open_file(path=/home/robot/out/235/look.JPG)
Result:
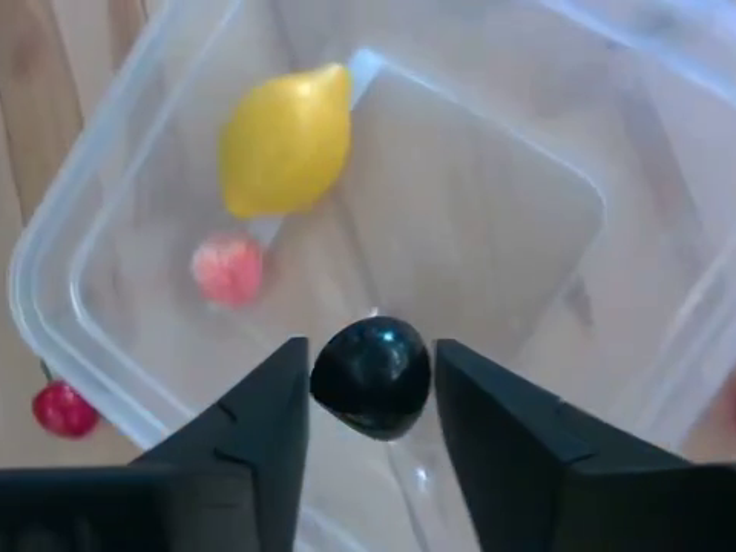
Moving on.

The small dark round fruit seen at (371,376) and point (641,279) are 11.1 cm apart.
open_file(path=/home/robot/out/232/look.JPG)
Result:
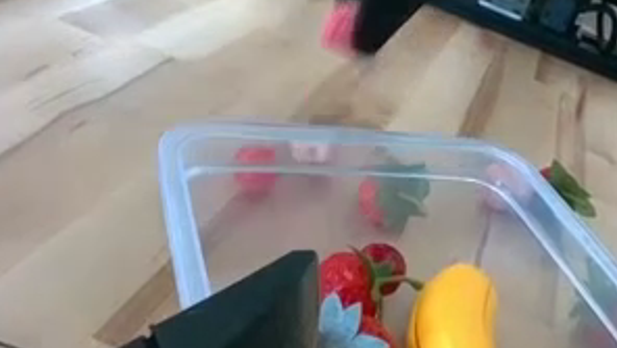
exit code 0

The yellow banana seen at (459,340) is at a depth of 24.8 cm.
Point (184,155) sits 26.2 cm from the camera.
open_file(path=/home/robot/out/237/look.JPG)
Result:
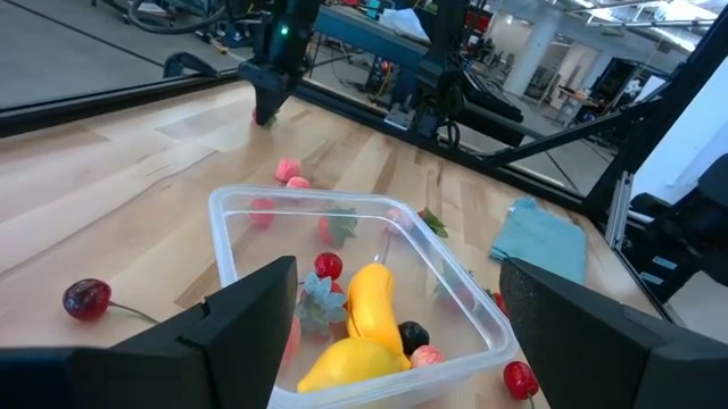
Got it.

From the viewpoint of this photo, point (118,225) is 30.4 cm away.
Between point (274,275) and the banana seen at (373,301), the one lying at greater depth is the banana seen at (373,301).
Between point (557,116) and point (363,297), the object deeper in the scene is point (557,116).
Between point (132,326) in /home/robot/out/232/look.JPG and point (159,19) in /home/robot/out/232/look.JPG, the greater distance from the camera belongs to point (159,19) in /home/robot/out/232/look.JPG.
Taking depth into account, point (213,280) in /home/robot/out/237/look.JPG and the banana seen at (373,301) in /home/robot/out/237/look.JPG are 13.0 cm apart.
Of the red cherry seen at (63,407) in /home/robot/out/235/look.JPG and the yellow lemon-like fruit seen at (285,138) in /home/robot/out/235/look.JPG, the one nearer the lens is the yellow lemon-like fruit.
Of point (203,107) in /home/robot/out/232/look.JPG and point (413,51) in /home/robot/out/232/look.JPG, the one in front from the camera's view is point (203,107) in /home/robot/out/232/look.JPG.
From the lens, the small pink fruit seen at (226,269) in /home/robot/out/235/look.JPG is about 20.2 cm away.
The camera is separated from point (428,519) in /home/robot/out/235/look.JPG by 18.4 cm.
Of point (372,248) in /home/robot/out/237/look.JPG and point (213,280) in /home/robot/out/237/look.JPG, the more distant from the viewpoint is point (372,248) in /home/robot/out/237/look.JPG.
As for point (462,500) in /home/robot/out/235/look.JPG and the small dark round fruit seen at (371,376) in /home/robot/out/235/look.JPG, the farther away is point (462,500) in /home/robot/out/235/look.JPG.
